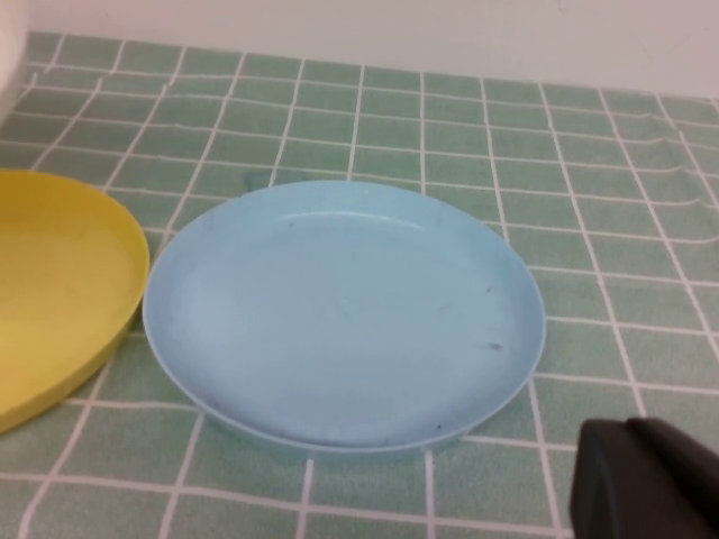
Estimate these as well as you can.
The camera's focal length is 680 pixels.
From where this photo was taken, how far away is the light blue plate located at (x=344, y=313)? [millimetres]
Around 341 millimetres
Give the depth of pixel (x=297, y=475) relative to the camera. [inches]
Around 10.7 inches
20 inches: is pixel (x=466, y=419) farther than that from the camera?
No
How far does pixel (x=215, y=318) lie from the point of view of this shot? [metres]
Around 0.330 metres
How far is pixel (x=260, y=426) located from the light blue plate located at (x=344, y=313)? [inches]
Around 3.2 inches
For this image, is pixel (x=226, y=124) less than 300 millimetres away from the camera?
No
